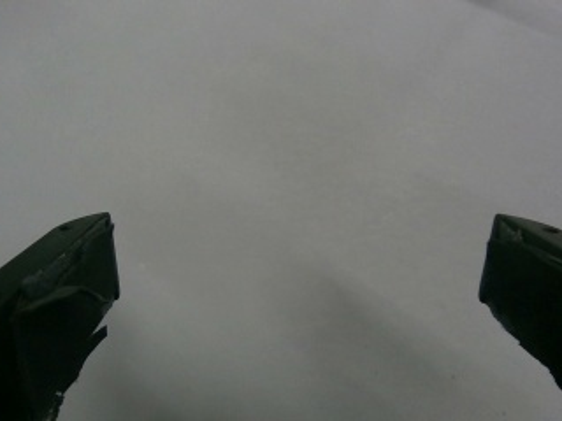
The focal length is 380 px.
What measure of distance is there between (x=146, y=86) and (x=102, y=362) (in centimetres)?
12.3

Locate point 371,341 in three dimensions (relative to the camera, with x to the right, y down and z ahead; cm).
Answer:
(3.2, 4.7, 13.9)

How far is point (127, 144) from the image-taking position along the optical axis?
0.168 metres

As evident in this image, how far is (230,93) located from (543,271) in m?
0.143

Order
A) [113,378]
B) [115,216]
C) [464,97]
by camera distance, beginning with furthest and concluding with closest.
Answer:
1. [464,97]
2. [115,216]
3. [113,378]

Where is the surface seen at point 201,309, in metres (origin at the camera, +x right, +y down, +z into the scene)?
(-0.030, 0.037, 0.142)

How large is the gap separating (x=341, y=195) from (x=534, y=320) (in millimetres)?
90

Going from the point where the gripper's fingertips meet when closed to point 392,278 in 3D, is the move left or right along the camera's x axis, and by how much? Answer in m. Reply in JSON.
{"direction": "right", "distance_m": 0.039}

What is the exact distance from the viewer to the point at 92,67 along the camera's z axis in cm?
18.4

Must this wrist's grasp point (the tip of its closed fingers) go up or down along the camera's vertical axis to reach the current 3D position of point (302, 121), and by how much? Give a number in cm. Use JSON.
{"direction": "up", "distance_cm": 4.6}

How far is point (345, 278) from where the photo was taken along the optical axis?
0.147 m

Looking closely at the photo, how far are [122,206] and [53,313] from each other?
10.0cm

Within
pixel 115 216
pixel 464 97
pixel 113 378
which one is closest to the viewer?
pixel 113 378

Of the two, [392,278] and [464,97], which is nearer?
[392,278]

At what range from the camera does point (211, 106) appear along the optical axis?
0.175 metres

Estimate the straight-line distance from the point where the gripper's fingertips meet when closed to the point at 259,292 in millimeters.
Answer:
42

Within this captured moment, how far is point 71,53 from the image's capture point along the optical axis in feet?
0.614

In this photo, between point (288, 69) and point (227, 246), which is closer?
point (227, 246)

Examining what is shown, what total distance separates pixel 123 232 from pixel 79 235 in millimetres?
82

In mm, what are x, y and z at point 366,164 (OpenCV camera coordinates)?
(36, -20, 165)

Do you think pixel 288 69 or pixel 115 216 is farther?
pixel 288 69

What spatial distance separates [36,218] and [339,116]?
139mm

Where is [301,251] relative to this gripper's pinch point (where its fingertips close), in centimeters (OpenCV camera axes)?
(0.5, 1.0, 3.8)

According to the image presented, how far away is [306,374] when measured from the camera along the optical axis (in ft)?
0.441

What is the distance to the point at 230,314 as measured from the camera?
5.57 inches

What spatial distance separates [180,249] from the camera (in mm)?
150

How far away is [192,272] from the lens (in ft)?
0.482
